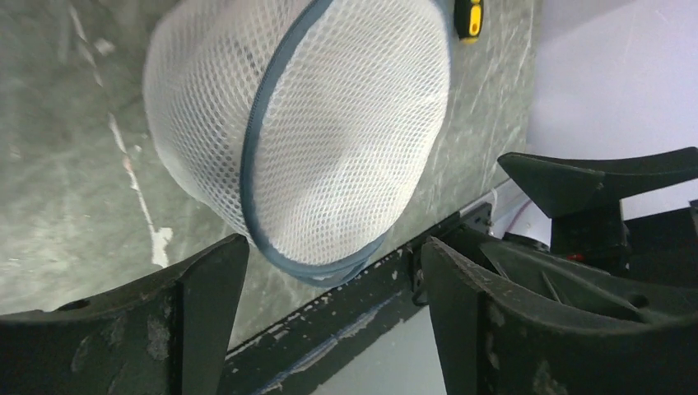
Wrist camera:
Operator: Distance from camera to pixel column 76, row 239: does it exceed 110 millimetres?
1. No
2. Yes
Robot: 2
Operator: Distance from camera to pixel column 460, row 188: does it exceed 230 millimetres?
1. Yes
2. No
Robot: 1
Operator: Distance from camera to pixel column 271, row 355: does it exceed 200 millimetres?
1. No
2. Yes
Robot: 2
